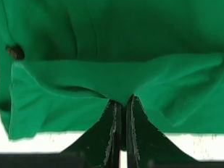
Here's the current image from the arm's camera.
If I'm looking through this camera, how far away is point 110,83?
0.182 m.
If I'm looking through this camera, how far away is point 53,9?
0.245 m.
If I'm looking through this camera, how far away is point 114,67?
0.190 m.
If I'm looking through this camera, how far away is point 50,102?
0.280 m.
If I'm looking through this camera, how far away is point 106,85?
0.182 m.
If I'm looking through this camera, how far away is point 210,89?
0.247 m.
